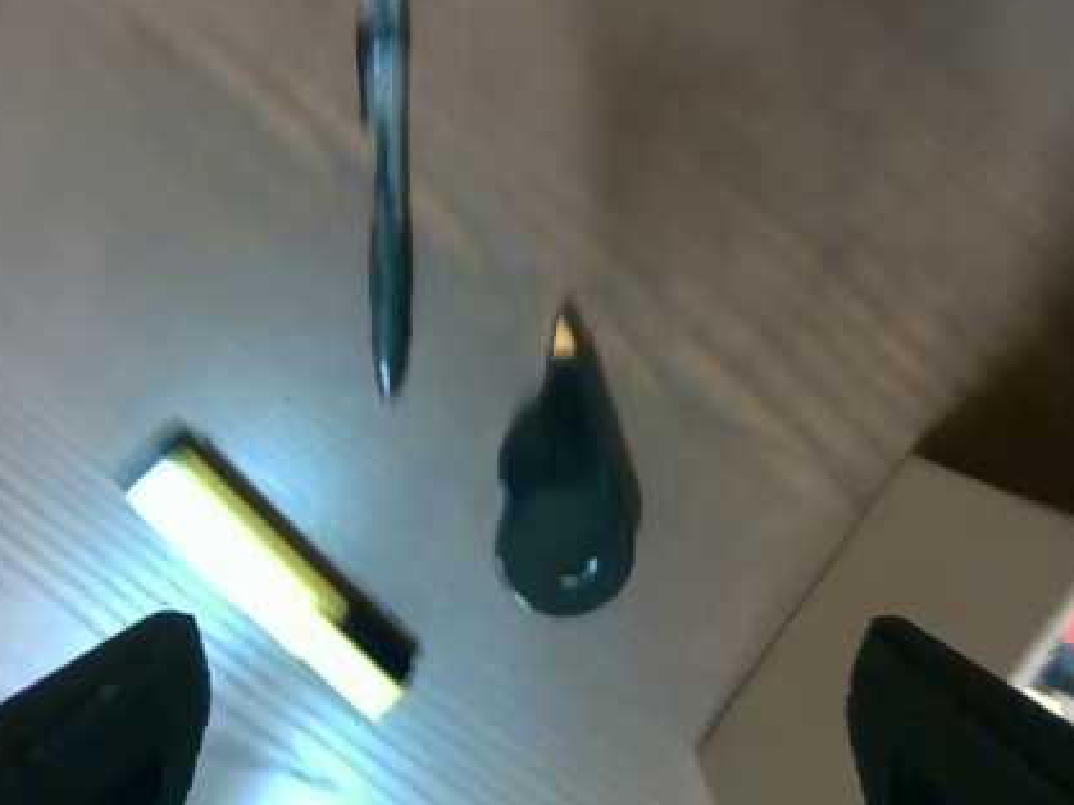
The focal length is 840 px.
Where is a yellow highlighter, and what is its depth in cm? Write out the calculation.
Location: (234, 537)
Endpoints: (151, 457), (399, 697)
Size in pixels = sqrt((399 - 151)^2 + (697 - 457)^2) = 345 px
Physical size: about 11.5 cm
Depth = focal length * physical size / size in pixels = 840 * 11.5 / 345 = 28.0 cm
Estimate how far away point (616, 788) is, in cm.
30.1
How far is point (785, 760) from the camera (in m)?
0.249
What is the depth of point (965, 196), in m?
0.282
